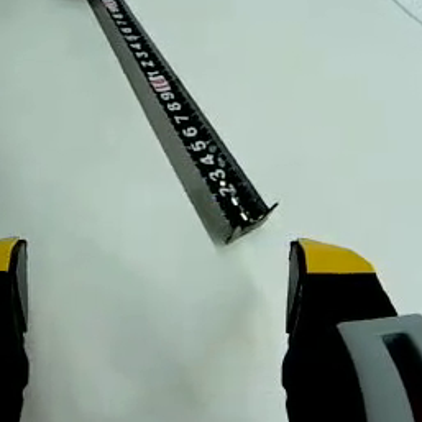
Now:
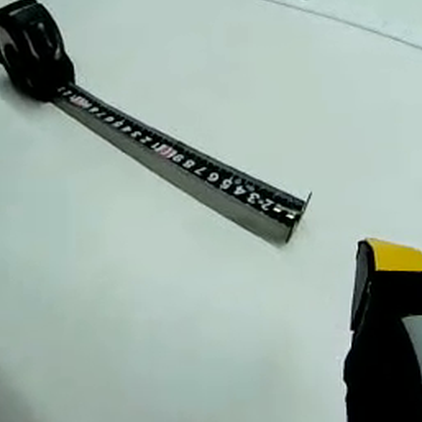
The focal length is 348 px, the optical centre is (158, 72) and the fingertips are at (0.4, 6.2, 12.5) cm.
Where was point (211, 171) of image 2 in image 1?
[191, 124]
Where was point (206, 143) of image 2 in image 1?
[208, 94]
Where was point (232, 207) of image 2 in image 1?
[189, 173]
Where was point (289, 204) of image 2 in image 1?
[250, 203]
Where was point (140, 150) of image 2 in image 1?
[136, 72]
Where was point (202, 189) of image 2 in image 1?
[171, 140]
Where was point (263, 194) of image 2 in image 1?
[230, 176]
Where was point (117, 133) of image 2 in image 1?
[125, 47]
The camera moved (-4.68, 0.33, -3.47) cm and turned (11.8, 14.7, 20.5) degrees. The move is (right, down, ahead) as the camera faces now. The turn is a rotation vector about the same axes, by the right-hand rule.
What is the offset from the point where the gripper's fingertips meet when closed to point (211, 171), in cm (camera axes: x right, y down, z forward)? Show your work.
Same point in image 1: (191, 124)
Lens distortion: small
Without the rotation = (191, 124) rotated by (-11.8, -14.7, -20.5) degrees = (133, 200)
Disparity in x = 133 - 211 = -78 px
Pixels from centre = 133 - 158 = -25 px
Depth = (focal length × move right - pixels from centre × move ahead) / disparity = (348 × (-4.68) - (-25) × (-3.47)) / (-78) = (-1628.64 - 86.75) / (-78) = -1715.39 / (-78) = 22.0 cm
Right of the camera ≈ 3.4 cm
Down from the camera ≈ 6.5 cm
From the fingertips = (right, down, depth) - fingertips = (3.4, 6.5, 22.0) - (0.4, 6.2, 12.5) = (3.0, 0.3, 9.5) cm
If I closed now, would that point be between the fingertips? no
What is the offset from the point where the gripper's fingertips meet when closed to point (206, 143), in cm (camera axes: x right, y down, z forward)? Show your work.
Same point in image 1: (208, 94)
Lens distortion: small
Without the rotation = (208, 94) rotated by (-11.8, -14.7, -20.5) degrees = (138, 163)
Disparity in x = 138 - 206 = -68 px
Pixels from centre = 138 - 158 = -20 px
Depth = (focal length × move right - pixels from centre × move ahead) / disparity = (348 × (-4.68) - (-20) × (-3.47)) / (-68) = (-1628.64 - 69.4) / (-68) = -1698.04 / (-68) = 25.0 cm
Right of the camera = (x - centre x) × depth / focal length = (206 - 158) × 25.0 / 348 = 3.4 cm
Down from the camera = (y - centre y) × depth / focal length = (143 - 72) × 25.0 / 348 = 5.1 cm
From the fingertips = (right, down, depth) - fingertips = (3.4, 5.1, 25.0) - (0.4, 6.2, 12.5) = (3.0, -1.1, 12.5) cm
If I closed now, would that point be between the fingertips? no
